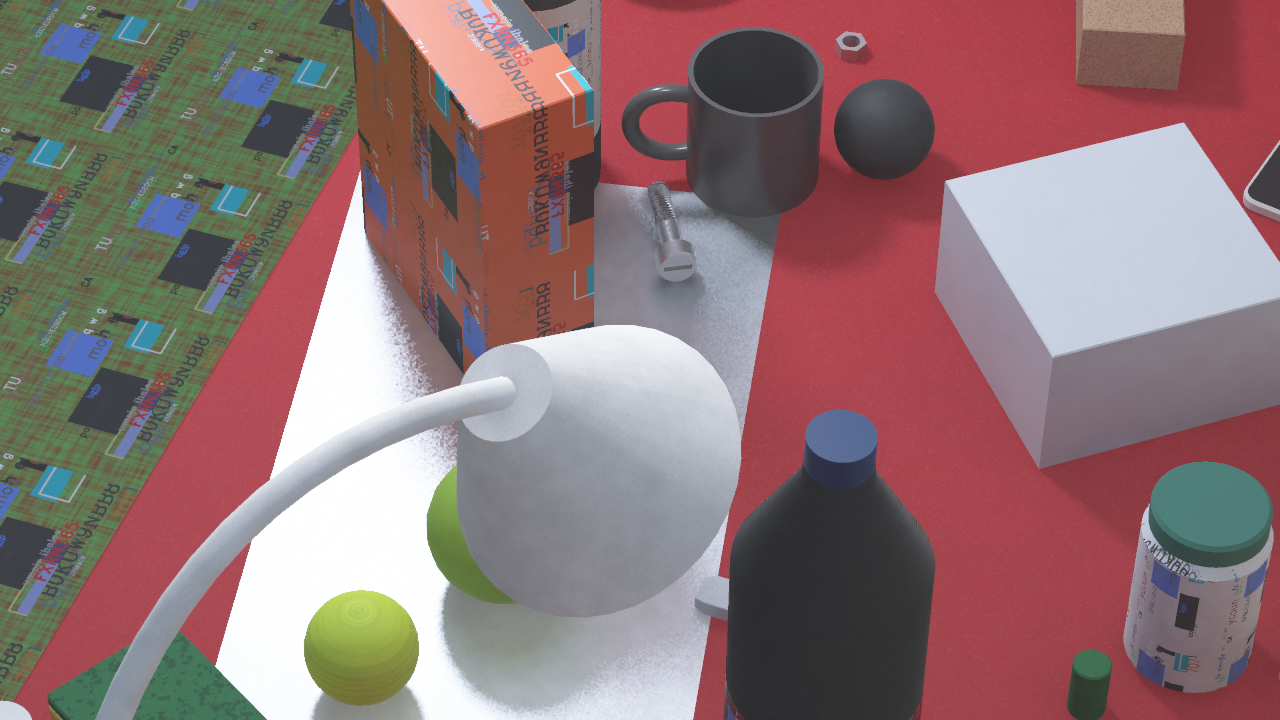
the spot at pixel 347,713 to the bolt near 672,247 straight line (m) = 0.3
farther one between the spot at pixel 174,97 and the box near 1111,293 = spot at pixel 174,97
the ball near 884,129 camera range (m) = 2.0
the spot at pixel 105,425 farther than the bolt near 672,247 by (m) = 1.1
